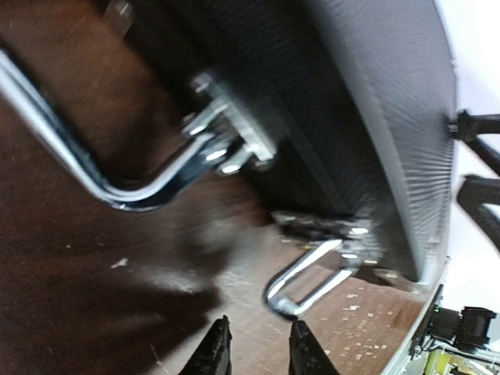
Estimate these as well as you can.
Q: fingertip offset to the chrome handle at (119,197) in gripper frame in cm?
Answer:
Left 3.9 cm / up 5.9 cm / back 0.4 cm
